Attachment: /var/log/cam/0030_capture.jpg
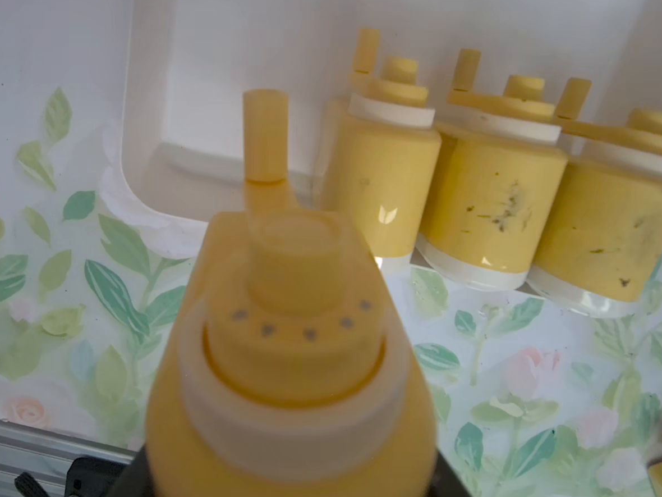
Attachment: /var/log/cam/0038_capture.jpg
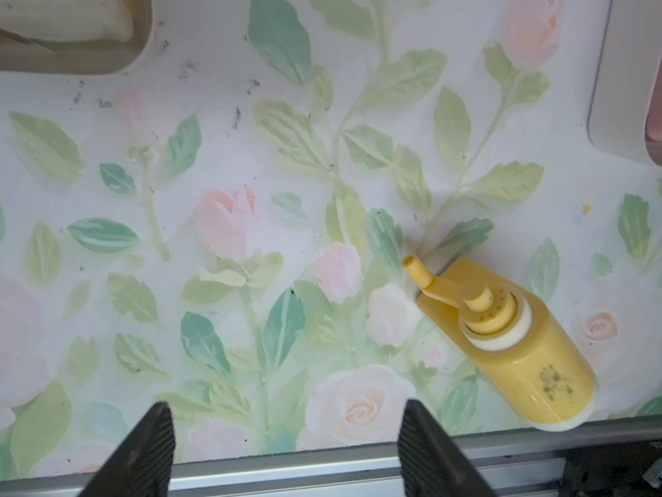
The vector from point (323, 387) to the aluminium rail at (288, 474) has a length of 2.8 inches.
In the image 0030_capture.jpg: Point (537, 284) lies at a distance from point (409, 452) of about 6.1 inches.
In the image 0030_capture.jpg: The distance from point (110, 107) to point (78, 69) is 1.0 inches.
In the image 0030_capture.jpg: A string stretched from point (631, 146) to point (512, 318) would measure 5.8 inches.
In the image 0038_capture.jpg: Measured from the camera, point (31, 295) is 8.2 inches away.
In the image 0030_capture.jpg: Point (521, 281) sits 7.1 inches from the camera.
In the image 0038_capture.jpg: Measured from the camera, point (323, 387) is 10.9 inches away.
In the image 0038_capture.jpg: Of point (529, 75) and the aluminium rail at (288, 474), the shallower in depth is point (529, 75).
